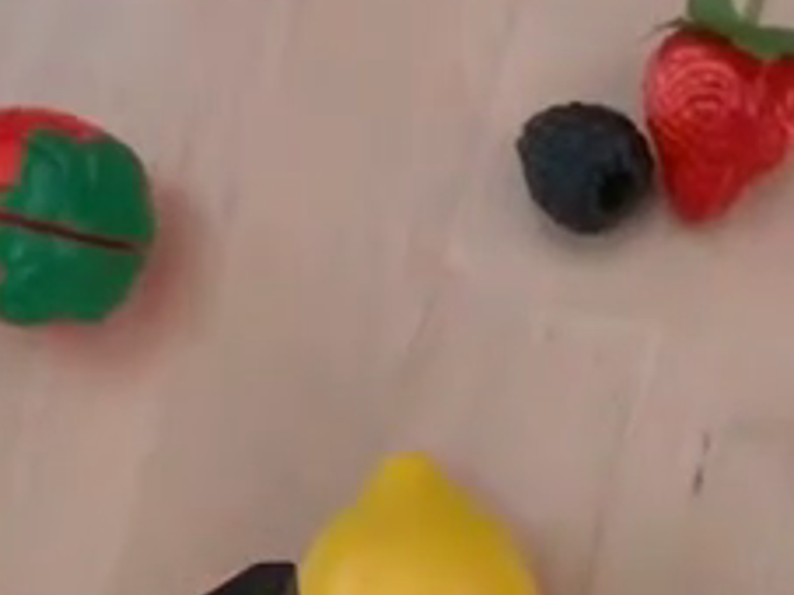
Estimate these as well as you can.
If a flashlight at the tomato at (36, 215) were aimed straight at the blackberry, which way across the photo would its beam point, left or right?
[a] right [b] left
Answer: a
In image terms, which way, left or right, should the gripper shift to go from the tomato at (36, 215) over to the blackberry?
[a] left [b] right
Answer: b
